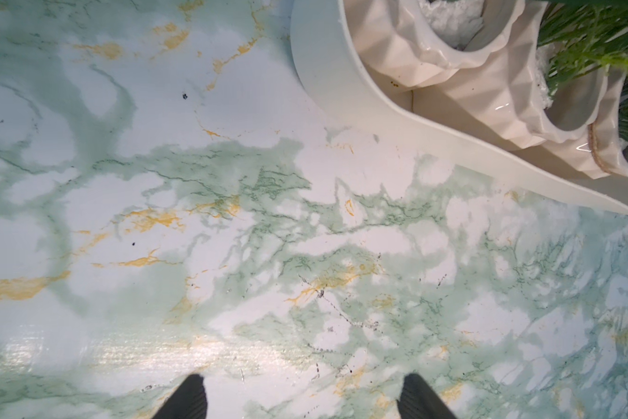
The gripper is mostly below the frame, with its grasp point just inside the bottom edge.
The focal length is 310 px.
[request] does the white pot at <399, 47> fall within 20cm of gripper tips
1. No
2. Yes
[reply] 2
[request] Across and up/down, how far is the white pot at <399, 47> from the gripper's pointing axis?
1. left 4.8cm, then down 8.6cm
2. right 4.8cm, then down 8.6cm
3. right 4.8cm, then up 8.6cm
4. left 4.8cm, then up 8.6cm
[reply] 3
